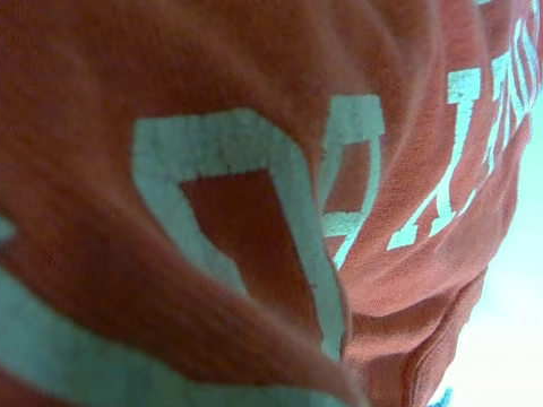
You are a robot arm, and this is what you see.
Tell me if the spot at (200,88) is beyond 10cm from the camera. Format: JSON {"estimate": false}
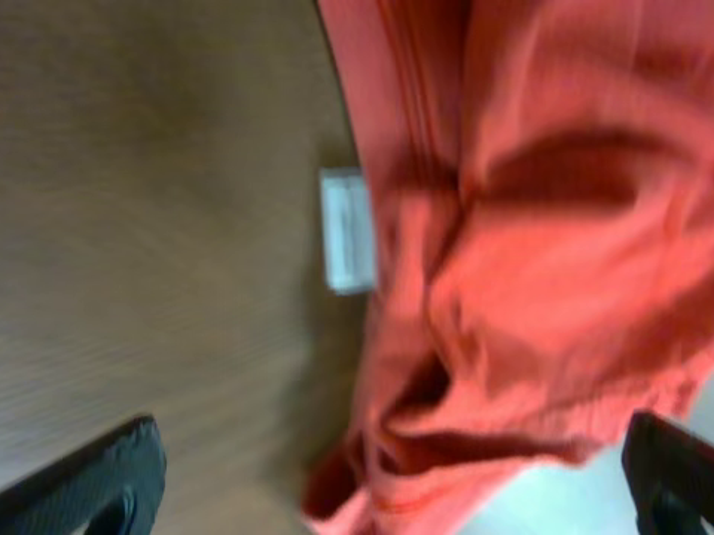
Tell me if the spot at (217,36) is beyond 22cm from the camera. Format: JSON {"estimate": false}
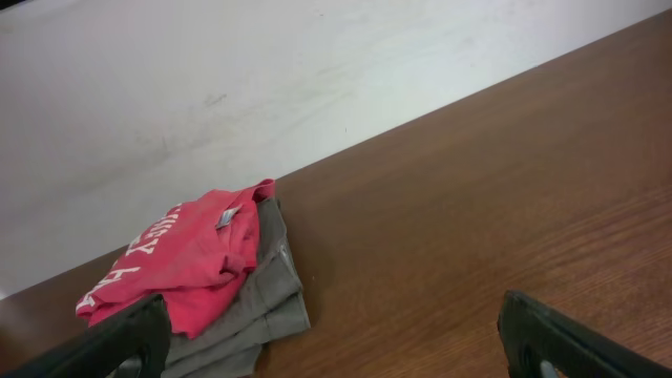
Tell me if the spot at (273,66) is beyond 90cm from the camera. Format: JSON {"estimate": false}
